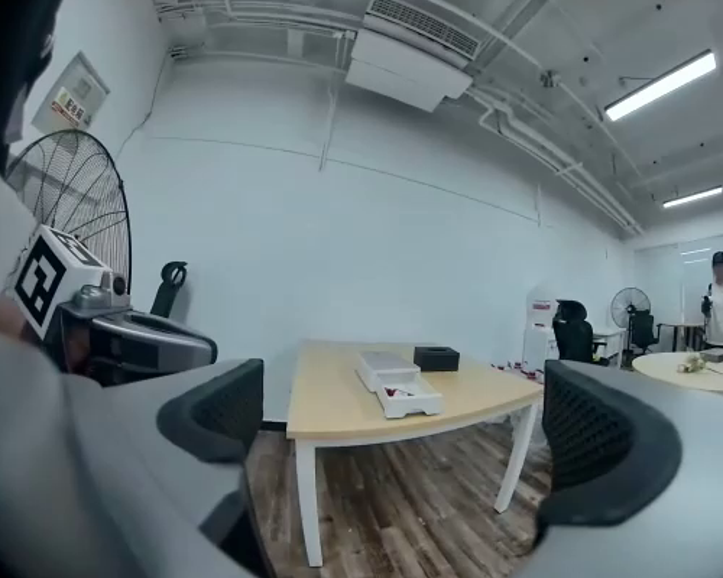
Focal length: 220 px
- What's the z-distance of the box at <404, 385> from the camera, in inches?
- Looks like 32 inches.
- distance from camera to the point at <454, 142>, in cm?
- 177 centimetres.
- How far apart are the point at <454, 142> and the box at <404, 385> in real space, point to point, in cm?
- That's roughly 222 centimetres.
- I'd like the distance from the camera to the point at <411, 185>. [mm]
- Looks like 1674 millimetres.
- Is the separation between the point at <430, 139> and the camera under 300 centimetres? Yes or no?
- yes
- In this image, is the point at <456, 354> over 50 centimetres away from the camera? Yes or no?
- yes
